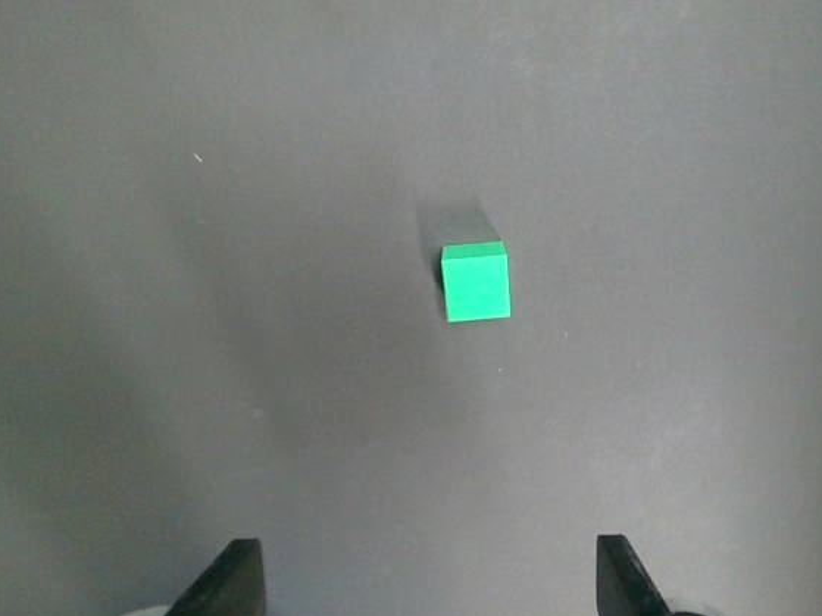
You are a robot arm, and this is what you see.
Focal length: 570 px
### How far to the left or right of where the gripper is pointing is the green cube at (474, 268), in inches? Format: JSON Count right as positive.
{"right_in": 0.5}

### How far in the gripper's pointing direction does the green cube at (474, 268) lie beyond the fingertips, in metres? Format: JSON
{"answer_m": 0.148}

